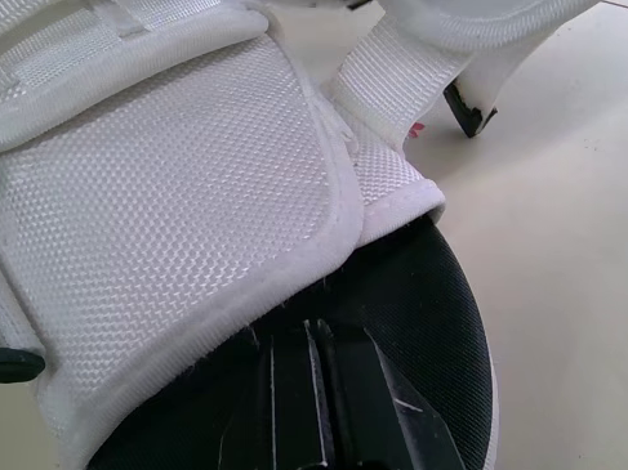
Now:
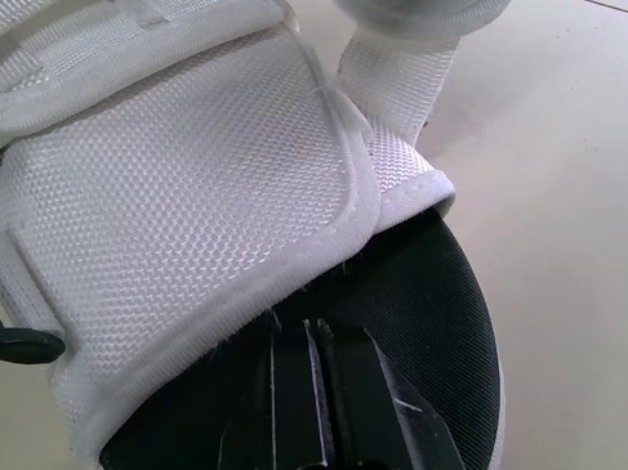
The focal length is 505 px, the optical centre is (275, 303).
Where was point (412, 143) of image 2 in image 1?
[400, 151]
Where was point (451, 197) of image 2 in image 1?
[441, 206]
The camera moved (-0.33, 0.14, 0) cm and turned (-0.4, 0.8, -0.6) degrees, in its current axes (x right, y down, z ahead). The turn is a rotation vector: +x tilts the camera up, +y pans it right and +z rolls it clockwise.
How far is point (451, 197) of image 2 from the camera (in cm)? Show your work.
Match in image 1: (441, 206)
Lens distortion: small
Corrected for the turn = (441, 206) rotated by (0.4, -0.8, 0.6) degrees = (434, 204)
Shift in x = 434 - 451 = -17 px
Pixels from centre = 434 - 275 = 159 px
Depth = (focal length * move right - pixels from centre * move ahead) / shift = (505 * (-0.33) - 159 * 0) / (-17) = (-166.65 - 0) / (-17) = -166.65 / (-17) = 9.8 cm
